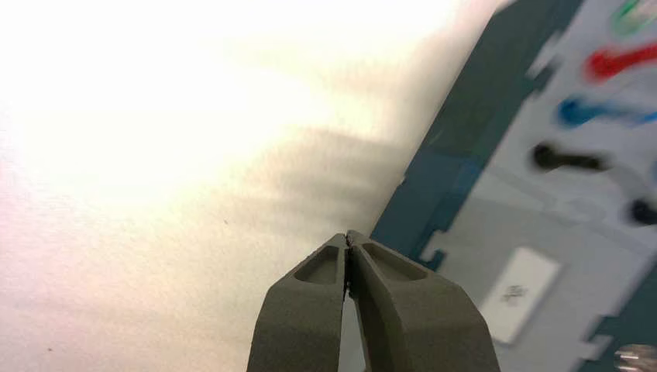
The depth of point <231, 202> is 9.9 inches.
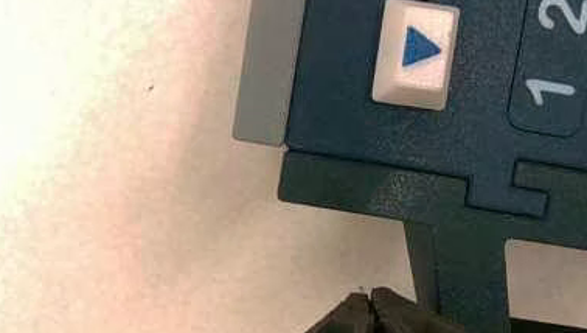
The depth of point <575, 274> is 8.7 inches.
